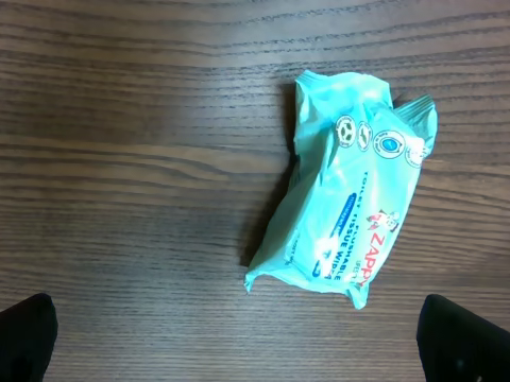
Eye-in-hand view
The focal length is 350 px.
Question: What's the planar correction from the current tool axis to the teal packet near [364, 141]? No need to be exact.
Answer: right: 6 cm, up: 2 cm

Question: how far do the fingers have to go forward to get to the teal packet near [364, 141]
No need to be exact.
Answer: 8 cm

